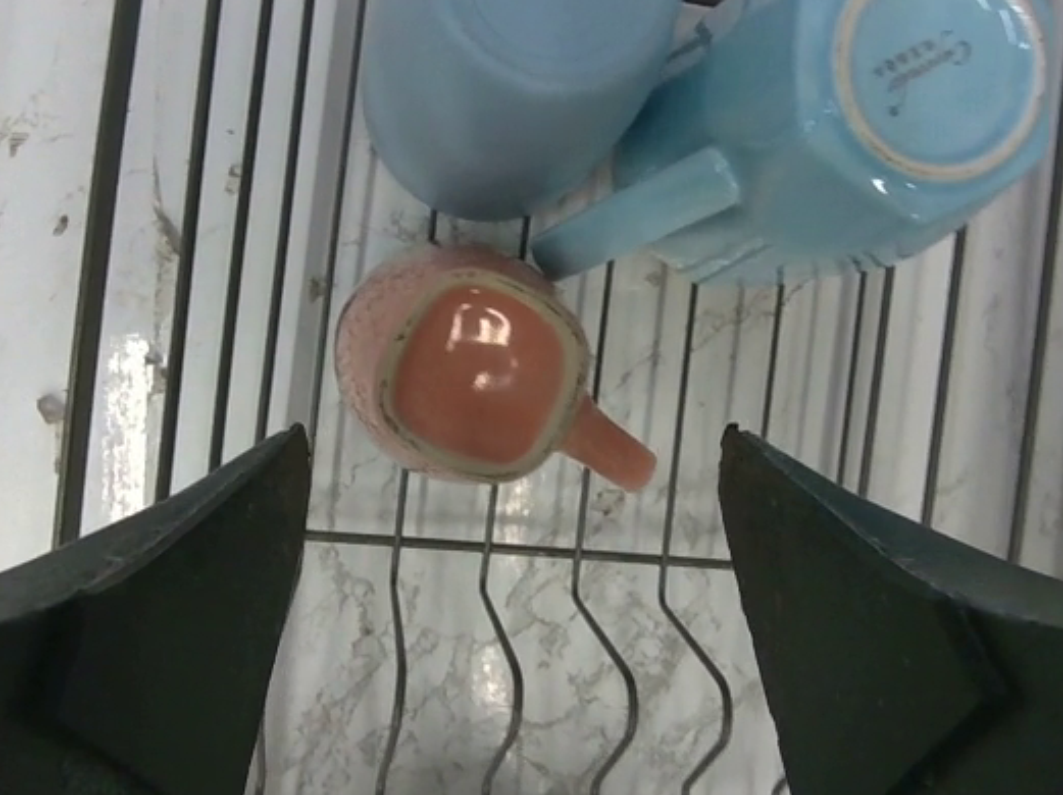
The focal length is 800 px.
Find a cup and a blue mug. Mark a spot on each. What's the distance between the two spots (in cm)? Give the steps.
Cup: pixel (460, 349), depth ~ 16.8 cm
Blue mug: pixel (849, 104), depth ~ 15.6 cm
Difference across the image ~ 9.1 cm
Depth difference = 16.8 - 15.6 = 1.2 cm
Total distance = sqrt(difference across the image**2 + depth difference**2) = sqrt(9.1**2 + 1.2**2) = 9.2 cm
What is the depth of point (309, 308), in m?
0.271
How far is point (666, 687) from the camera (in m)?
0.296
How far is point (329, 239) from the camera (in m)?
0.272
